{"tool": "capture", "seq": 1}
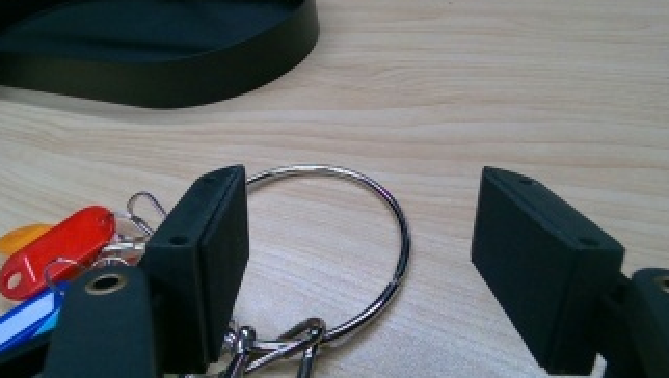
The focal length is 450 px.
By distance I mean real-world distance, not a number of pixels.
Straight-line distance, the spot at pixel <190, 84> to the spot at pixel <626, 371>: 23 cm.
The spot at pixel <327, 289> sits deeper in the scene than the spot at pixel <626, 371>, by 9 cm.
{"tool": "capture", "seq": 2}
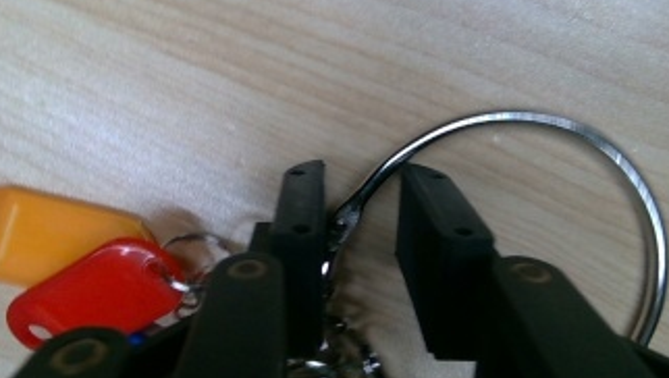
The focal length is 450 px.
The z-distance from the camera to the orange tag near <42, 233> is 10 cm.
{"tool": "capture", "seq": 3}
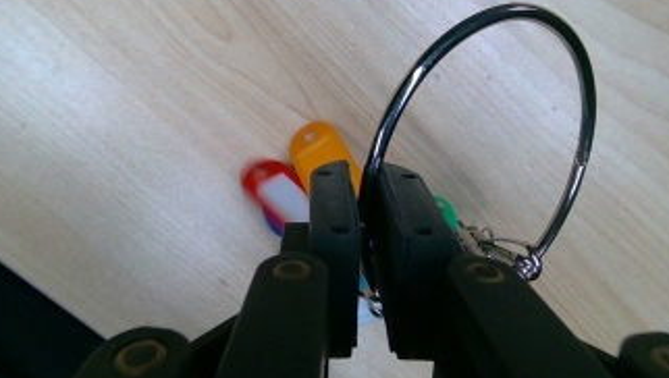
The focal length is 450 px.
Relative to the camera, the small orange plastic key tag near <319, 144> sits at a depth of 18 cm.
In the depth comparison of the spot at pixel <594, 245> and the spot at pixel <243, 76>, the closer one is the spot at pixel <243, 76>.
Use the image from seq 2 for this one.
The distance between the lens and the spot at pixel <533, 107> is 11 cm.
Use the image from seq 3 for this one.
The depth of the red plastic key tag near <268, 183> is 18 cm.
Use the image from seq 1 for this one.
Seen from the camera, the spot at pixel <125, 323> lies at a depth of 6 cm.
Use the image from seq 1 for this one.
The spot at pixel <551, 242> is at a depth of 8 cm.
